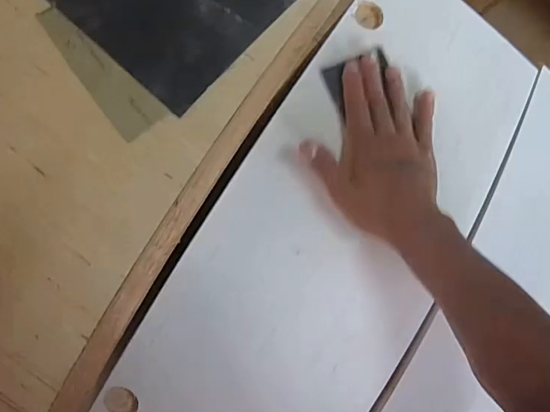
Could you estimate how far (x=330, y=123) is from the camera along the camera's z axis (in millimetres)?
427

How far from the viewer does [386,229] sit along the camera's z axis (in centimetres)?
39.4

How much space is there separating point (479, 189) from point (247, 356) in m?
0.301

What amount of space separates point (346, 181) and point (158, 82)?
18.5 cm

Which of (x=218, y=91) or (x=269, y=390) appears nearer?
(x=218, y=91)

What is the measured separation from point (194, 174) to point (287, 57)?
5.62 inches

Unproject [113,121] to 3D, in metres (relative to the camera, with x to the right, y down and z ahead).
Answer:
(-0.123, -0.060, 0.325)

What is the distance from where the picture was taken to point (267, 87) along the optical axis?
1.250ft

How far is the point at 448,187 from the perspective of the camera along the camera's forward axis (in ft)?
1.499

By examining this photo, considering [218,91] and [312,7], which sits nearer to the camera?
[218,91]

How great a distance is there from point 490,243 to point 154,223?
35.9cm

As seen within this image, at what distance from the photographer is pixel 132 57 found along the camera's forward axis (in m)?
0.342

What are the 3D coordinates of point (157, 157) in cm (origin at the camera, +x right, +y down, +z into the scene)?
(-8.8, -3.4, 33.3)

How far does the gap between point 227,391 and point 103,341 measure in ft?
0.479

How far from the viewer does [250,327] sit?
39.6 cm

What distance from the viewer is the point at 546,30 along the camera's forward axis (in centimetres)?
195.8

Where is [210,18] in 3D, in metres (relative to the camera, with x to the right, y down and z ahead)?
(-0.059, -0.160, 0.369)

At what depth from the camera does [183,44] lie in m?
0.357

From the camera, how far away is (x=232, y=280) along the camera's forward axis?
39.3cm

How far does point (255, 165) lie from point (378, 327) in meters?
0.197
